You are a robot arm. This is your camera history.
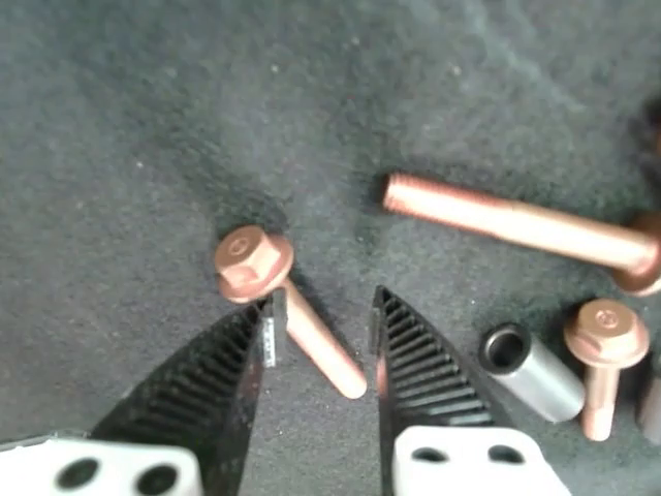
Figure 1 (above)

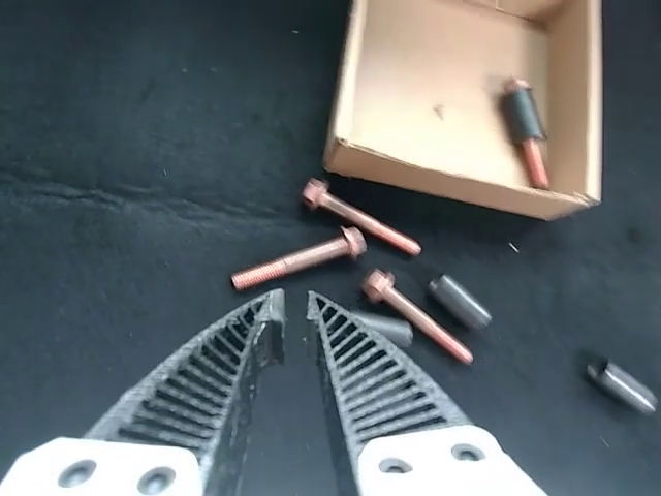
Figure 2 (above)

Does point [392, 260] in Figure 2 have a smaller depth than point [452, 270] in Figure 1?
No

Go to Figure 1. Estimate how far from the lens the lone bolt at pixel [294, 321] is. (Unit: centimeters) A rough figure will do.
13 centimeters

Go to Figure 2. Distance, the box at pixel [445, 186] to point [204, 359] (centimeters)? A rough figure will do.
19 centimeters

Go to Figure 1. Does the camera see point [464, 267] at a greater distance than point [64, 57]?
Yes

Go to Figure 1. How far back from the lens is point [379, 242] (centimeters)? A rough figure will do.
12 centimeters

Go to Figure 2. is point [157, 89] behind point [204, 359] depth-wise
Yes

